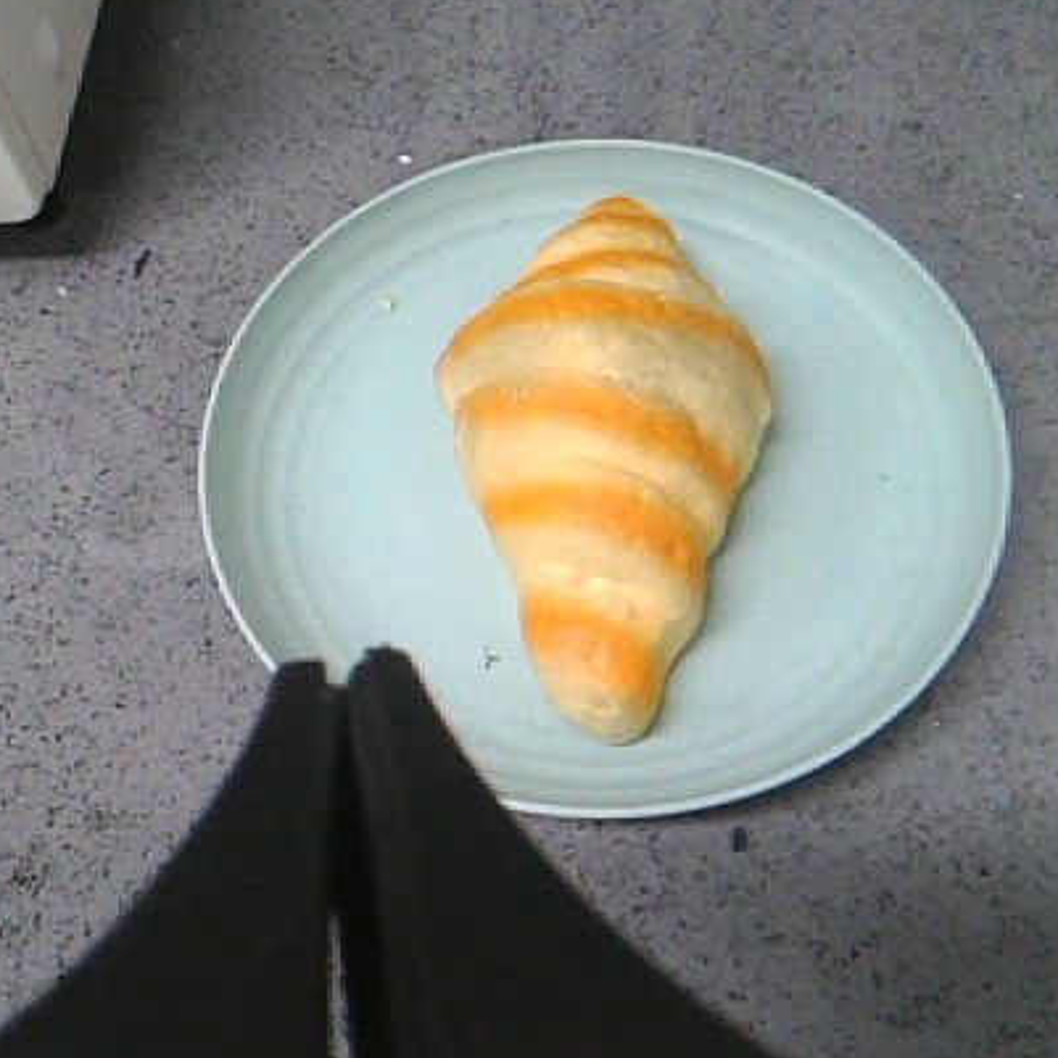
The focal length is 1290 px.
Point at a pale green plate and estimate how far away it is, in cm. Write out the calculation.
Location: (352, 481)
Edges: (279, 275), (949, 661)
Apparent span = sqrt((949 - 279)^2 + (661 - 275)^2) = 773 px
True span ≈ 19.8 cm
Depth = focal length * true span / apparent span = 1290 * 19.8 / 773 = 33.0 cm
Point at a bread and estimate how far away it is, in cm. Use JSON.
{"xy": [610, 444], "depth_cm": 30.3}
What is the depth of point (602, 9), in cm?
45.3
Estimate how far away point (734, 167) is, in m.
0.366
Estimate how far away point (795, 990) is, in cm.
27.3
